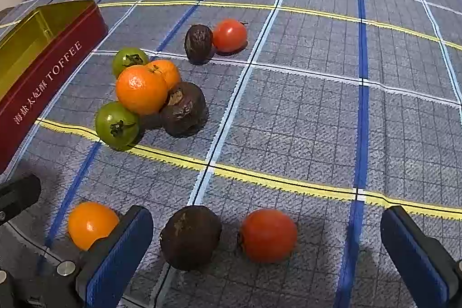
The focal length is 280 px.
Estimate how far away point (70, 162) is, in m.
0.19
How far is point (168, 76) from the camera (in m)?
0.21
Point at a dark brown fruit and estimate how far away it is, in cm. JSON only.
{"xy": [191, 233], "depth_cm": 13.7}
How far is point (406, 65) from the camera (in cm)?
25.2
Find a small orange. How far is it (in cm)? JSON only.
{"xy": [141, 89], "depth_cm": 17.5}
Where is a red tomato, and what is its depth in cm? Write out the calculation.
Location: (228, 34)
Endpoints: (213, 35), (247, 35)
Size in pixels = 247 - 213 = 34 px
Physical size ≈ 3.2 cm
Distance from the camera = focal length × physical size / size in pixels = 280 × 3.2 / 34 = 26.4 cm
